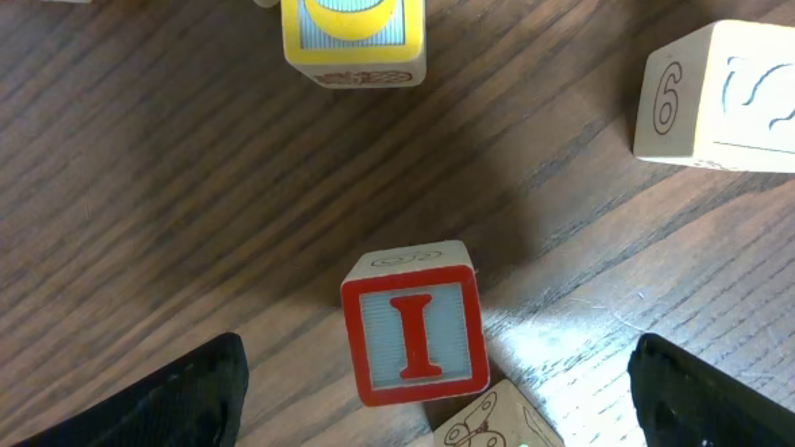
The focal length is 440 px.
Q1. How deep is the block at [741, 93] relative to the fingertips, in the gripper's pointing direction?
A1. That'd be 0.024 metres.

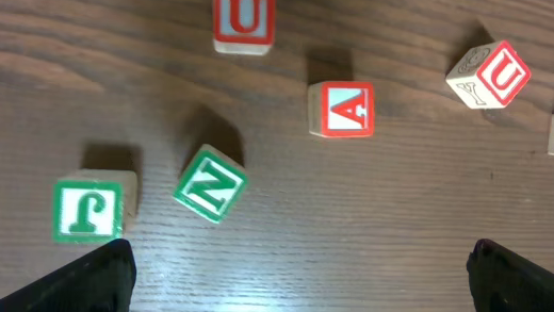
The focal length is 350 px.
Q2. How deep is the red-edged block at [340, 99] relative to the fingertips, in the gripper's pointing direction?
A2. That'd be 0.106 metres.

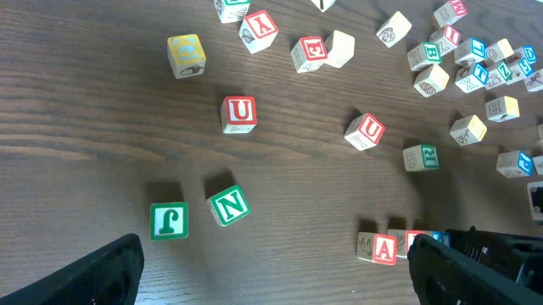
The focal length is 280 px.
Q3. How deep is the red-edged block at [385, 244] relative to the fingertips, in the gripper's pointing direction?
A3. That'd be 0.155 metres.

